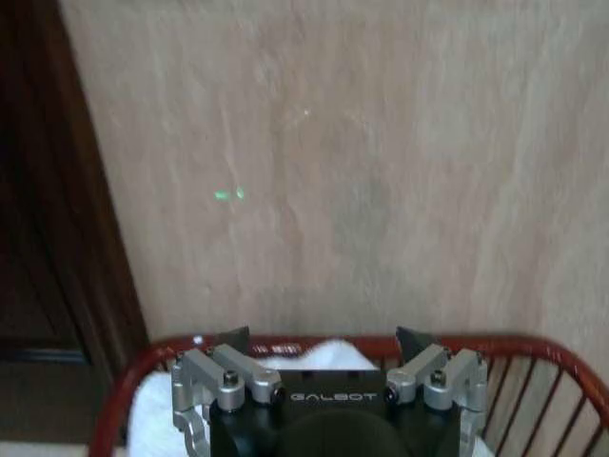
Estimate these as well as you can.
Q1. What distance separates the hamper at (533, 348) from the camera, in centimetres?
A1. 28.8 centimetres.

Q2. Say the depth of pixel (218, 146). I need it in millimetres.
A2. Looks like 241 millimetres.

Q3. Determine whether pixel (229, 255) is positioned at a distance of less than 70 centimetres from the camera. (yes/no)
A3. yes

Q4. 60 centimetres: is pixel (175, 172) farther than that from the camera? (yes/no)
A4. no

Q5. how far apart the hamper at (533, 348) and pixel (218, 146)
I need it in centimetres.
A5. I'd say 31.8 centimetres.

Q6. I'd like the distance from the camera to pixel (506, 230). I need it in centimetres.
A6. It's 26.0 centimetres away.

